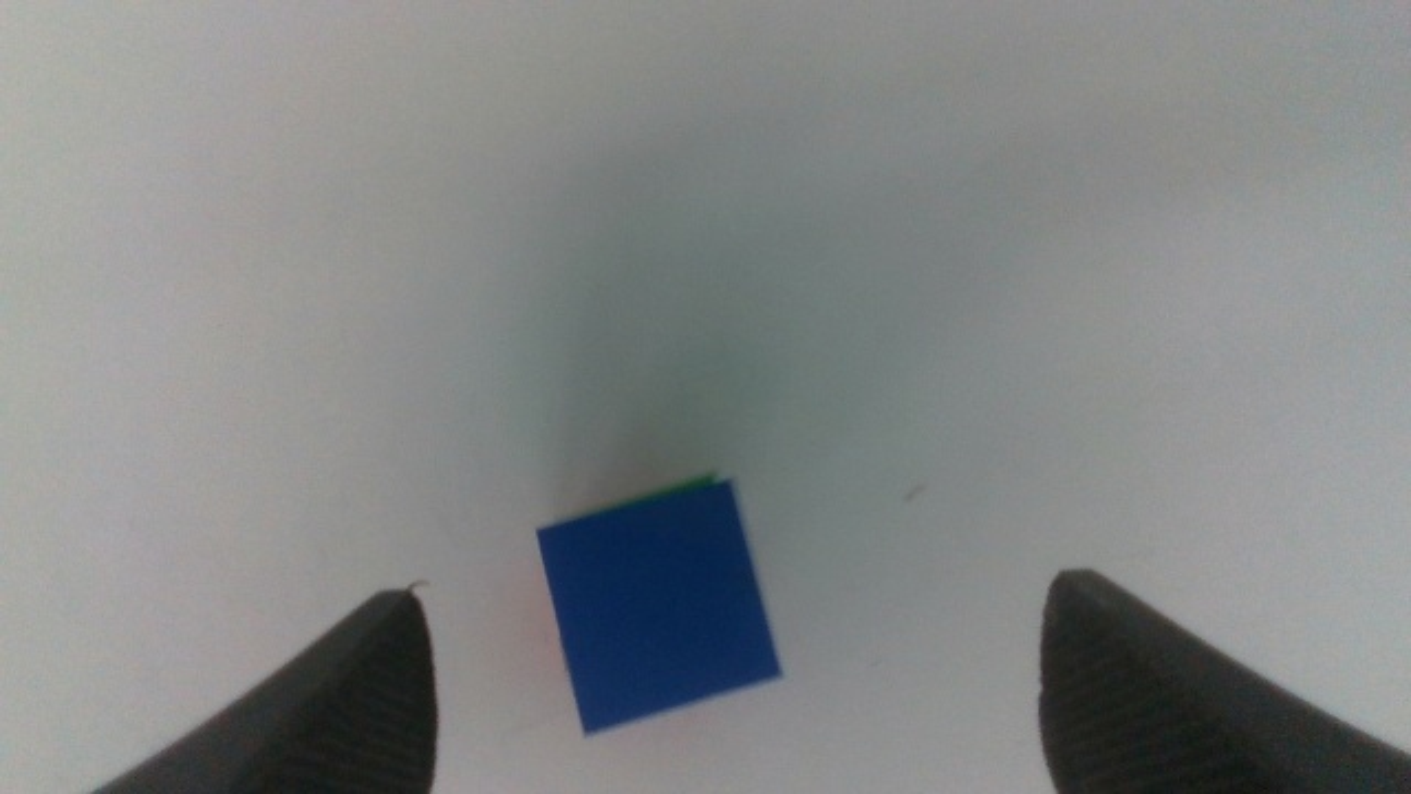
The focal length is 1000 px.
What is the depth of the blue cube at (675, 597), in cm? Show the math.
Actual size ~ 4.9 cm
Endpoints: (562, 630), (754, 575)
Size in pixels = sqrt((754 - 562)**2 + (630 - 575)**2) = 200 px
Distance = focal length * actual size / size in pixels = 1000 * 4.9 / 200 = 24.5 cm
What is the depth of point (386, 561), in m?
0.380
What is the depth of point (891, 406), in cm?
41.4
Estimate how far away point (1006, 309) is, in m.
0.430
